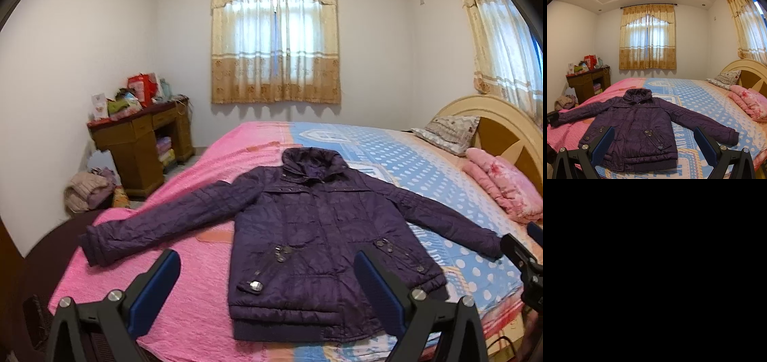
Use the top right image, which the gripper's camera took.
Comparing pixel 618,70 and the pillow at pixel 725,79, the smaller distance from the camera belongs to the pillow at pixel 725,79.
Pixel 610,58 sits 8 feet from the camera.
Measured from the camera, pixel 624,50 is 7 feet away.
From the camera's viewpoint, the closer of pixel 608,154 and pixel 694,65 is pixel 608,154.
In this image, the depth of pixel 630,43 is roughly 7 feet.
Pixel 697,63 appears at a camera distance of 7 feet.
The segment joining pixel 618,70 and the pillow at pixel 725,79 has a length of 8 feet.
